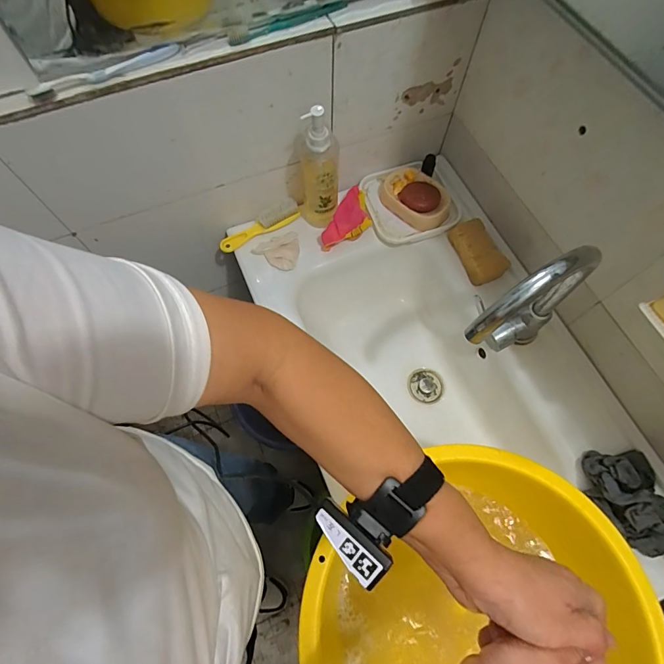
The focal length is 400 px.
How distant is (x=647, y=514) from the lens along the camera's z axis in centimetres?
51.7

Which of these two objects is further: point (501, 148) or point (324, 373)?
point (501, 148)

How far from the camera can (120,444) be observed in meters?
0.212

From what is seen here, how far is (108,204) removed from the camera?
632mm

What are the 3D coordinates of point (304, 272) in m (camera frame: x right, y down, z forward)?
(-0.051, -0.112, 0.749)

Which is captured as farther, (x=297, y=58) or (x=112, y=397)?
(x=297, y=58)

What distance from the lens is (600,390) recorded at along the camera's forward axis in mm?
616

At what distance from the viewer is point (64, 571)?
167mm

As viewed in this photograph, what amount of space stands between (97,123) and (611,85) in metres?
0.633

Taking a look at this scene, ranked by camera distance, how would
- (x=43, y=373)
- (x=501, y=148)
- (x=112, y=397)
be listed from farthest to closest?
(x=501, y=148) → (x=112, y=397) → (x=43, y=373)

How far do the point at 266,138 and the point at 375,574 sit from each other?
1.983ft

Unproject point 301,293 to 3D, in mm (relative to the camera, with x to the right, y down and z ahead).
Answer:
(-58, -74, 761)

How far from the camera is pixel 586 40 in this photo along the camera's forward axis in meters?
0.470

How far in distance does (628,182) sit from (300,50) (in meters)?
0.457

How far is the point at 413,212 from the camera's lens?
0.753 metres

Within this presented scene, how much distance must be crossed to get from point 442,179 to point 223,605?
2.559ft

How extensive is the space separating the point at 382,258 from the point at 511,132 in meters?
0.292

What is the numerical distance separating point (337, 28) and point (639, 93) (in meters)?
0.373

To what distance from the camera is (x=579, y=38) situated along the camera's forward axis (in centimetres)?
47.7

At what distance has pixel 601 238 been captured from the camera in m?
0.553

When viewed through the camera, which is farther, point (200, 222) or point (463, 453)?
point (200, 222)

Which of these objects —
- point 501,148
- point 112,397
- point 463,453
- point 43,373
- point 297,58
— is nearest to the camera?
point 43,373

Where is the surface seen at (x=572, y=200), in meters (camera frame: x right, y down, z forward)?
(0.352, -0.192, 0.582)
